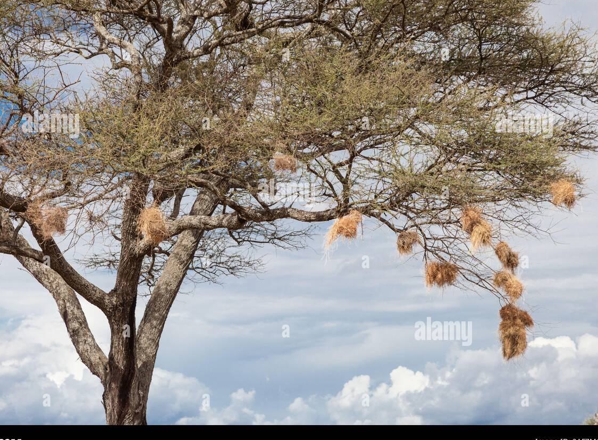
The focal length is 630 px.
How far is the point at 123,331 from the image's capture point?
9.33 m

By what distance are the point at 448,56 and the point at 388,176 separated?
12.6 feet

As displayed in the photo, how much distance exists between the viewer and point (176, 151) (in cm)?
790

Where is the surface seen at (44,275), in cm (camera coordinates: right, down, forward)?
(-411, 89, 1006)

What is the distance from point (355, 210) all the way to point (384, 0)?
3.79 metres

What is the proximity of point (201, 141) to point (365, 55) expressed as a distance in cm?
270

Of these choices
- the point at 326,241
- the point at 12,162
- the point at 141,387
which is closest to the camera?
the point at 326,241

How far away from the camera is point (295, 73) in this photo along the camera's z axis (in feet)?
25.9

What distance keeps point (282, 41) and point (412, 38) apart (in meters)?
2.05

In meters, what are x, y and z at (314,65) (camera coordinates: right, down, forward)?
(0.20, -1.90, 7.73)

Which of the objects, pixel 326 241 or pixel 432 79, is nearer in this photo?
pixel 326 241

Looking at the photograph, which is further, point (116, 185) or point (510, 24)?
point (510, 24)

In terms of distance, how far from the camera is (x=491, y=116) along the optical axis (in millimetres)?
7489

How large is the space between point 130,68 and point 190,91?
1.23 meters

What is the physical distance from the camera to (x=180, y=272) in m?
10.2

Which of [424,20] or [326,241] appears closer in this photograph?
[326,241]

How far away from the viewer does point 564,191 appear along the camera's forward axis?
7245 millimetres

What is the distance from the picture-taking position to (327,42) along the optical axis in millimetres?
9588

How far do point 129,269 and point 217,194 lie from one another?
2044 millimetres

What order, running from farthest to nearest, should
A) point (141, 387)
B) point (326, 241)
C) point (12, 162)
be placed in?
point (141, 387), point (12, 162), point (326, 241)

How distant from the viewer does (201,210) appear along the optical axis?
10.6 m

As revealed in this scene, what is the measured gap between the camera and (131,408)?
9.46 metres

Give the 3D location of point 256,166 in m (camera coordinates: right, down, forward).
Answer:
(-0.56, -0.71, 8.25)
